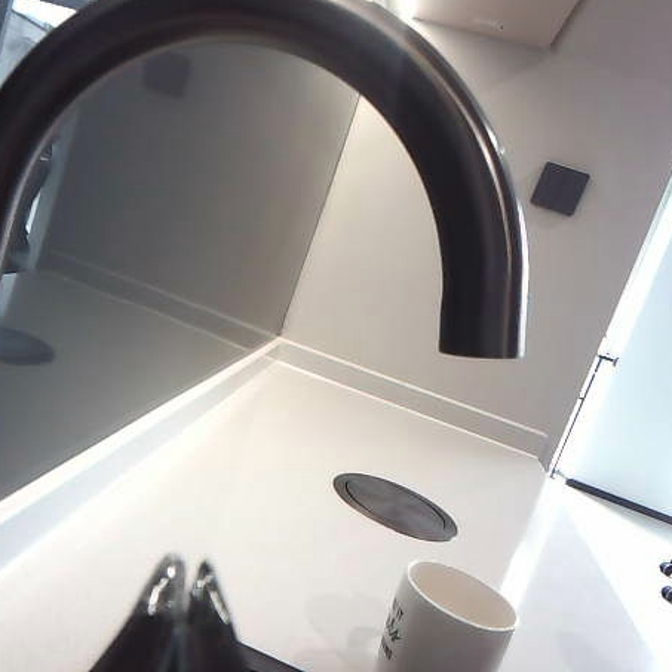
Before grasping the white mug, should you move the gripper right? Reply YES or NO. -> YES.
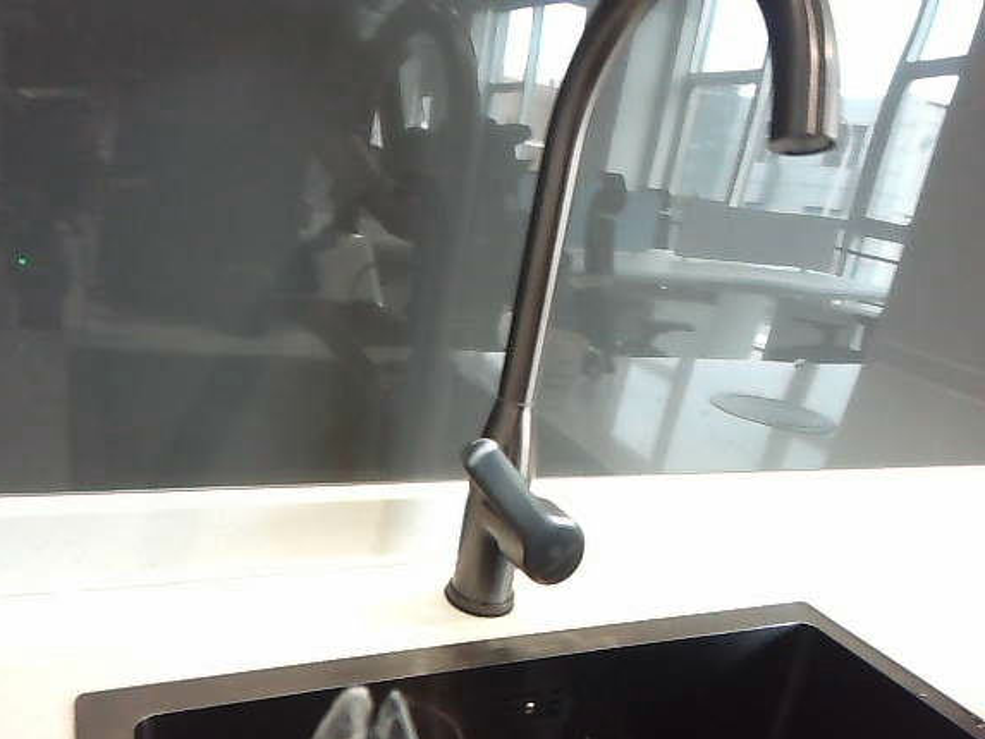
Before grasping the faucet, should you move the gripper right? Reply YES or NO. -> YES.
